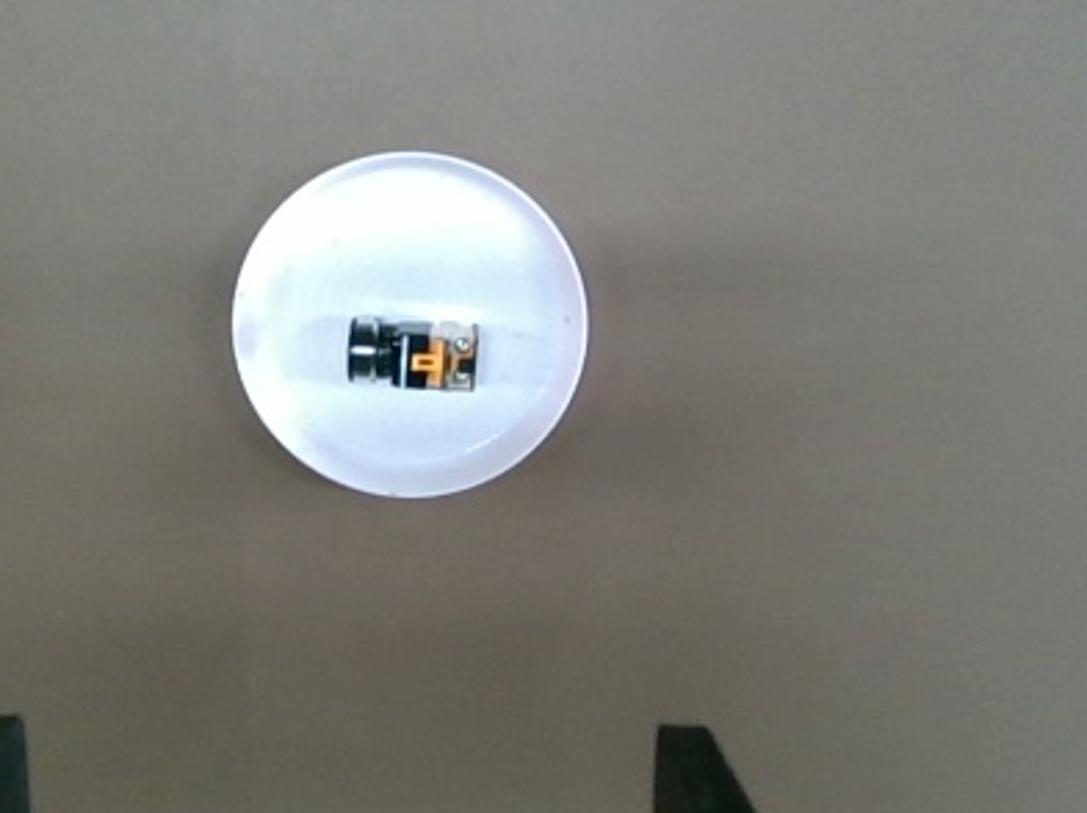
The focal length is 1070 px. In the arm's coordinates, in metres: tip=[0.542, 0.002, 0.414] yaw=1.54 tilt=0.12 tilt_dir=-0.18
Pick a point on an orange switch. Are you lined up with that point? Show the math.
Orange switch: at (416, 355)
Going straight down, the gripper lands at: (407, 291)
Offset right in the image ≈ 0.005 m
Offset up in the image ≈ -0.027 m
Image right, in the arm's axes = (cos(yaw), sin(yaw)) = (cos(1.54), sin(1.54)) = (0.031, 1.000)
Image up, in the arm's axes = (-sin(yaw), cos(yaw)) = (-1.000, 0.031)
Move = offset right * image right + offset up * image up = 0.005 * (0.031, 1.000) + (-0.027) * (-1.000, 0.031) = (0.027, 0.004) m
Goal = tip + move = (0.542, 0.002) + (0.027, 0.004) = (0.569, 0.006) m
Distance to move = sqrt(0.027^2 + 0.004^2) = 0.027 m
Lined up (within 0.02 m)? 0.027 >= 0.02, so no
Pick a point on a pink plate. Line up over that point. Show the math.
Pink plate: at (291, 399)
Going straight down, the gripper lands at: (407, 291)
Offset right in the image ≈ -0.063 m
Offset up in the image ≈ -0.058 m
Image right, in the arm's axes = (cos(yaw), sin(yaw)) = (cos(1.54), sin(1.54)) = (0.031, 1.000)
Image up, in the arm's axes = (-sin(yaw), cos(yaw)) = (-1.000, 0.031)
Move = offset right * image right + offset up * image up = -0.063 * (0.031, 1.000) + (-0.058) * (-1.000, 0.031) = (0.056, -0.065) m
Goal = tip + move = (0.542, 0.002) + (0.056, -0.065) = (0.598, -0.063) m
Distance to move = sqrt(0.056^2 + (-0.065)^2) = 0.086 m
Lined up already (within 0.02 m)? 0.086 >= 0.02, so no
